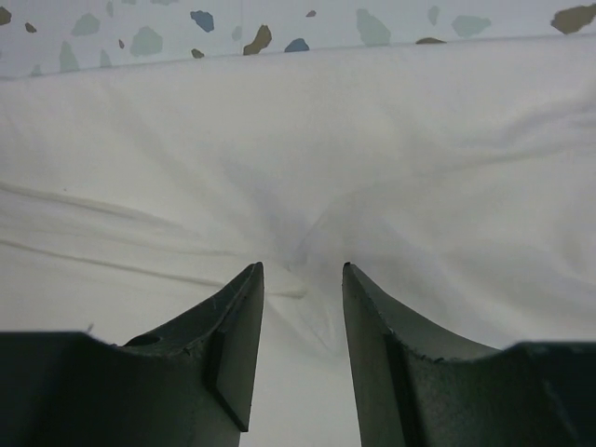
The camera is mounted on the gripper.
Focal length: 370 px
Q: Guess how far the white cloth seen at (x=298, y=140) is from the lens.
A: 0.203 m
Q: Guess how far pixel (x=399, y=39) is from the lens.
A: 0.183 m
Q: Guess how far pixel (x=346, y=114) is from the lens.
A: 0.195 m
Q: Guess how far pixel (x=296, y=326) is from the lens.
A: 0.226 m
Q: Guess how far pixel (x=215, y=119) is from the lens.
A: 0.212 m
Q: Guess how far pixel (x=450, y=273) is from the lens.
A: 0.200 m
